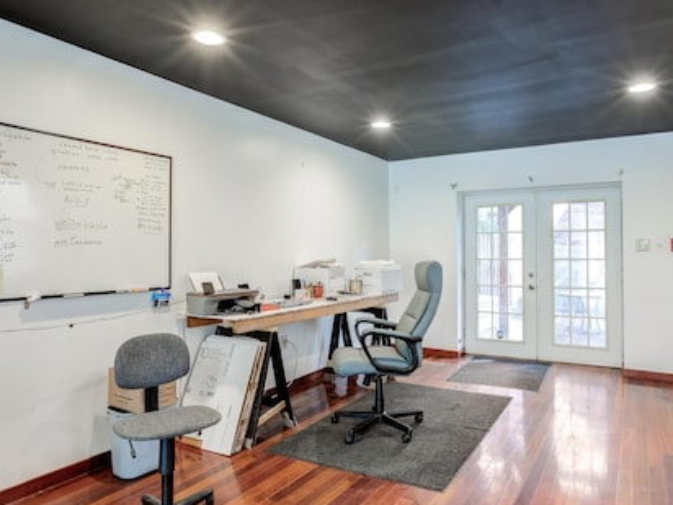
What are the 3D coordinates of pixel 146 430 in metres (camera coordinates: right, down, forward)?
(-0.78, 0.75, 2.13)

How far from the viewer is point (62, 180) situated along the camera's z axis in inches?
111

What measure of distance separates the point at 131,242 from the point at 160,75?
1123 mm

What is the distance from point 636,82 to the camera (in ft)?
10.1

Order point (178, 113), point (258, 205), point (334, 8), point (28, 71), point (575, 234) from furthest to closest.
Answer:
point (575, 234)
point (258, 205)
point (178, 113)
point (28, 71)
point (334, 8)

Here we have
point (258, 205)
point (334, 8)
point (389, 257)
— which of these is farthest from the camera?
point (389, 257)

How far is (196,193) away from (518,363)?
3.76 metres

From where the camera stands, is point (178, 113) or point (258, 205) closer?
point (178, 113)

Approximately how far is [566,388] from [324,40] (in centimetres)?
359

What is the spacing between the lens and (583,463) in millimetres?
2719

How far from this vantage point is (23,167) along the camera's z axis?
2675 millimetres

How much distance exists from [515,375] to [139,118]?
3.98 metres

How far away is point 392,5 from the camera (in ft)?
7.21

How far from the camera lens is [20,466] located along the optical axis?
2.67m

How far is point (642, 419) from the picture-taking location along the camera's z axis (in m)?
3.36

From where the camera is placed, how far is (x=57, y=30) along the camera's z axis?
266 centimetres

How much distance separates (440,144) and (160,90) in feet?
9.40

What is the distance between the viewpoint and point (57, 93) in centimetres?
281

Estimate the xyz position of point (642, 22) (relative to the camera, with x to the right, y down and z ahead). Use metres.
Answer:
(1.55, -1.17, 2.24)

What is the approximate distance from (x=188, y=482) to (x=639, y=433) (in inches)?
114

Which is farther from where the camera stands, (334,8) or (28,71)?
(28,71)

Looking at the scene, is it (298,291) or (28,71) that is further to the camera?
(298,291)

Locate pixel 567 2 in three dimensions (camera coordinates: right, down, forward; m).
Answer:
(1.07, -1.16, 2.09)
